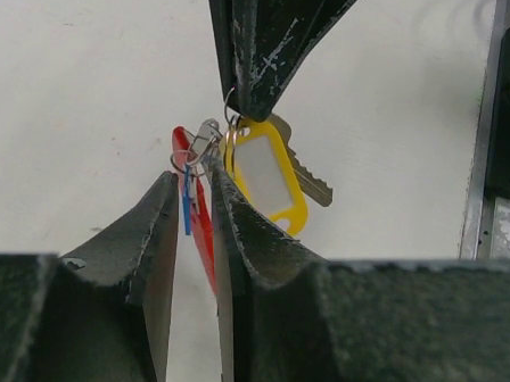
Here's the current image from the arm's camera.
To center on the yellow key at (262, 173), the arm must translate right.
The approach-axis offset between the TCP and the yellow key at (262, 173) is 1.0 cm.
